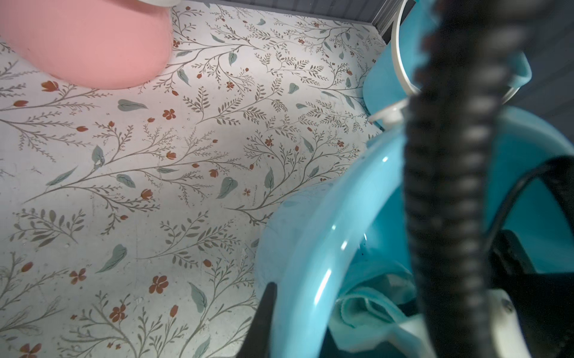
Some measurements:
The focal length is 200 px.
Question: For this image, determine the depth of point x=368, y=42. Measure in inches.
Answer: roughly 22 inches

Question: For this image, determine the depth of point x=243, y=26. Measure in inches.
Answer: roughly 16 inches

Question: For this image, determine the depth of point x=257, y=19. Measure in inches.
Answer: roughly 17 inches

